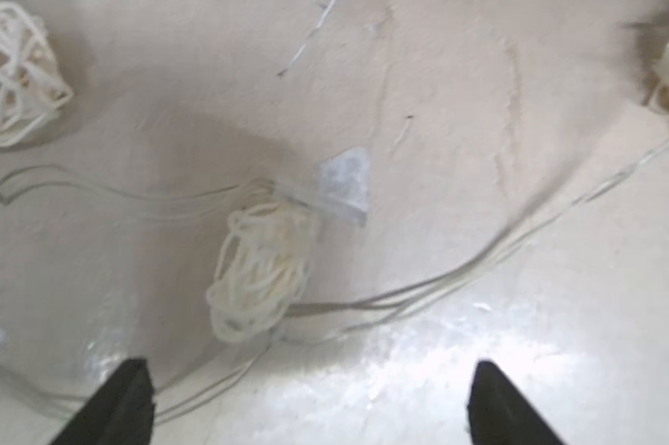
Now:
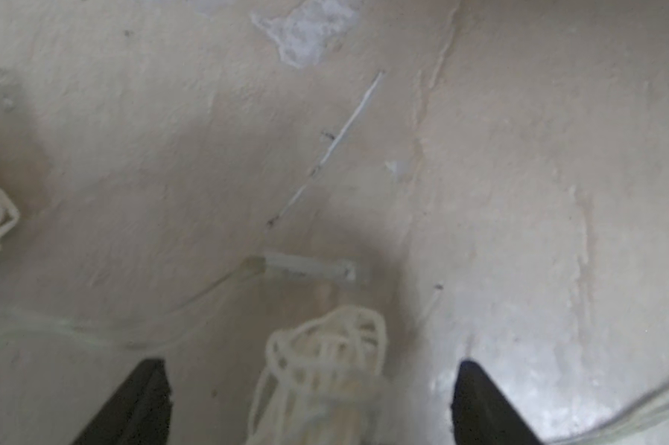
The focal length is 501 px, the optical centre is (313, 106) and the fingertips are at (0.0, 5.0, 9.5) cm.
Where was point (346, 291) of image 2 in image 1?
[342, 121]
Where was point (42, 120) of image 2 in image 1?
out of view
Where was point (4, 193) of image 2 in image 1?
[60, 74]
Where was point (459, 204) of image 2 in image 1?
[421, 54]
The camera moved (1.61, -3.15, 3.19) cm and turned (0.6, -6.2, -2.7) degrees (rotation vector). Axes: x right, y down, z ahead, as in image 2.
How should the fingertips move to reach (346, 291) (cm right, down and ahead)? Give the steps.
Match in image 1: (342, 121)
Lens distortion: small
Corrected for the turn = (342, 121) rotated by (-0.6, 6.2, 2.7) degrees = (396, 129)
Disparity in y = 129 - 291 = -162 px
Pixels from centre = 129 - 106 = 23 px
Depth = (focal length · move down - pixels from centre · move ahead) / disparity = (501 · (-3.15) - 23 · 3.19) / (-162) = (-1578.15 - 73.37) / (-162) = -1651.52 / (-162) = 10.2 cm
Right of the camera ≈ 0.7 cm
Down from the camera ≈ 3.5 cm
From the fingertips = (right, down, depth) - fingertips = (0.7, 3.5, 10.2) - (0.0, 5.0, 9.5) = (0.7, -1.5, 0.7) cm
Is that point where the fingertips would close? maybe
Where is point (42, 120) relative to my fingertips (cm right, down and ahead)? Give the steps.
Match in image 1: out of view, so can't triangulate
Estimated depth ≈ 11.2 cm
Right of the camera = (x - centre x) · depth / focal length = (42 - 313) · 11.2 / 501 = -6.1 cm
Down from the camera = (y - centre y) · depth / focal length = (120 - 106) · 11.2 / 501 = 0.3 cm
From the fingertips = (right, down, depth) - fingertips = (-6.1, 0.3, 11.2) - (0.0, 5.0, 9.5) = (-6.1, -4.7, 1.7) cm
Is that point where the fingertips would close? no
